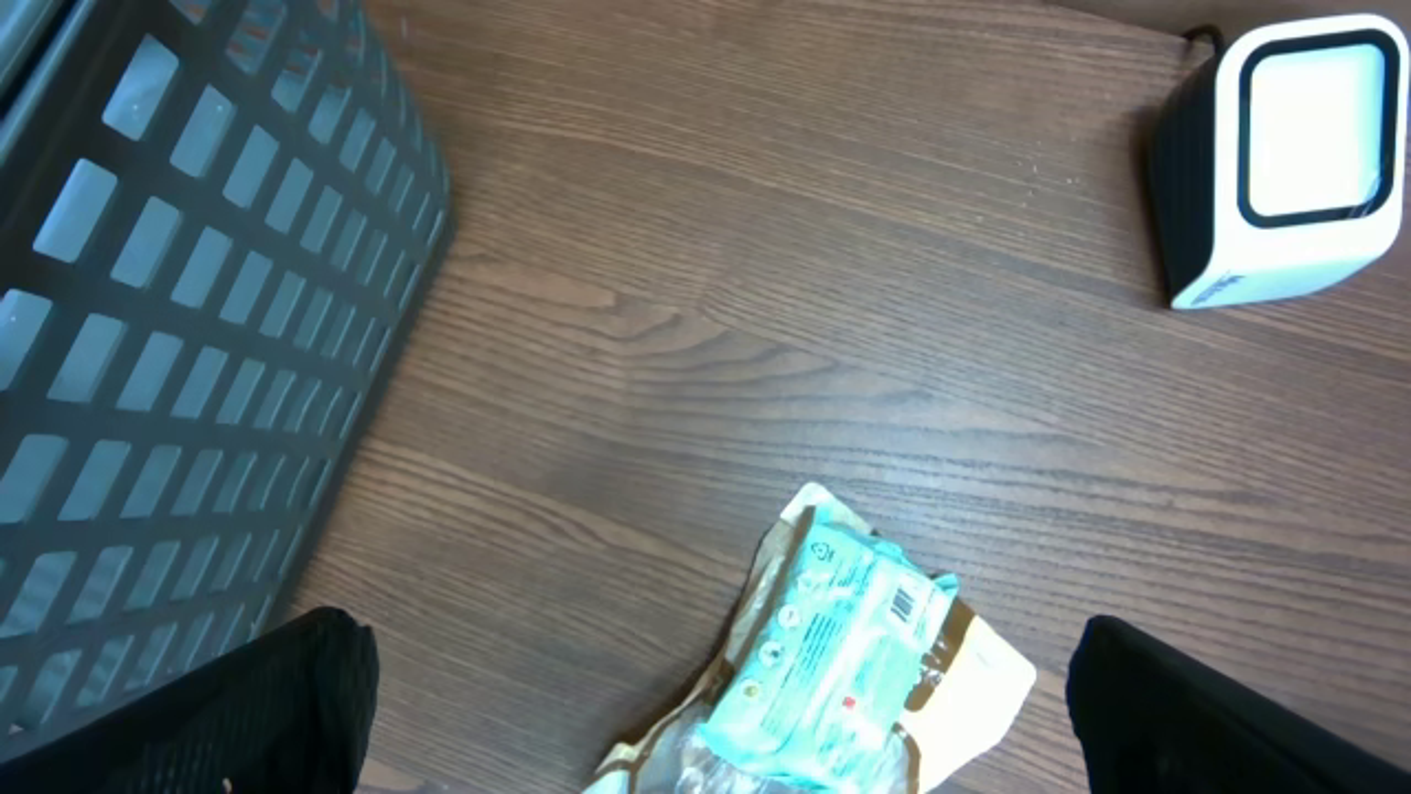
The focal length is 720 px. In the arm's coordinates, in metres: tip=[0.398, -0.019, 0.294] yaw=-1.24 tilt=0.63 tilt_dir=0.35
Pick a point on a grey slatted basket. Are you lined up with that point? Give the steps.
Grey slatted basket: pixel (228, 184)
Where the gripper would land if lowered vertically: (714, 557)
Gap right in the image ~ -0.156 m
Gap up in the image ~ 0.122 m
Image right, in the arm's axes = (cos(yaw), sin(yaw)) = (cos(-1.24), sin(-1.24)) = (0.325, -0.946)
Image up, in the arm's axes = (-sin(yaw), cos(yaw)) = (0.946, 0.325)
Move = gap right * image right + gap up * image up = -0.156 * (0.325, -0.946) + 0.122 * (0.946, 0.325) = (0.065, 0.187) m
New position = tip + move = (0.398, -0.019) + (0.065, 0.187) = (0.463, 0.168) m
Distance to move = sqrt(0.065**2 + 0.187**2) = 0.198 m
Lined up (within 0.02 m)? 0.198 >= 0.02, so no
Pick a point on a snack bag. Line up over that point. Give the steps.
Snack bag: pixel (865, 684)
Where the gripper would land if lowered vertically: (714, 557)
Gap right in the image ~ 0.071 m
Gap up in the image ~ -0.056 m
Image right, in the arm's axes = (cos(yaw), sin(yaw)) = (cos(-1.24), sin(-1.24)) = (0.325, -0.946)
Image up, in the arm's axes = (-sin(yaw), cos(yaw)) = (0.946, 0.325)
Move = gap right * image right + gap up * image up = 0.071 * (0.325, -0.946) + (-0.056) * (0.946, 0.325) = (-0.030, -0.085) m
New position = tip + move = (0.398, -0.019) + (-0.030, -0.085) = (0.368, -0.104) m
Distance to move = sqrt((-0.030)**2 + (-0.085)**2) = 0.090 m
Already lined up (within 0.02 m)? 0.090 >= 0.02, so no
